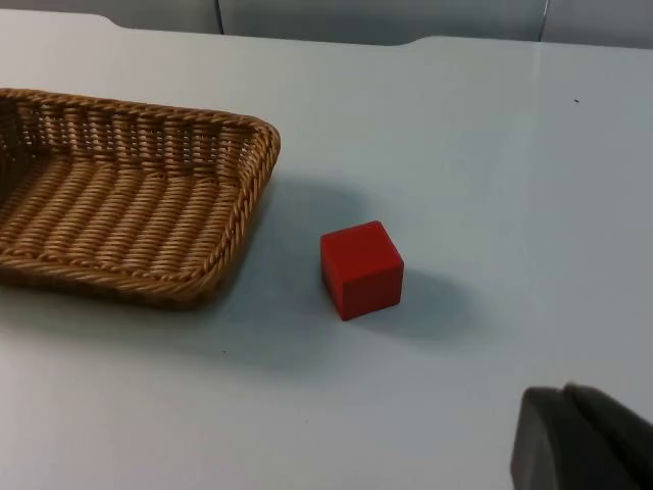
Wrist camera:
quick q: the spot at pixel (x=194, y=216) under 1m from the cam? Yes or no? Yes
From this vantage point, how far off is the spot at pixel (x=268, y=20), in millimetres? Roughly 818mm.
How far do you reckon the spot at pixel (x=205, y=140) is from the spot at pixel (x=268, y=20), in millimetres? It's about 334mm.
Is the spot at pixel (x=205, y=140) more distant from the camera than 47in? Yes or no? No
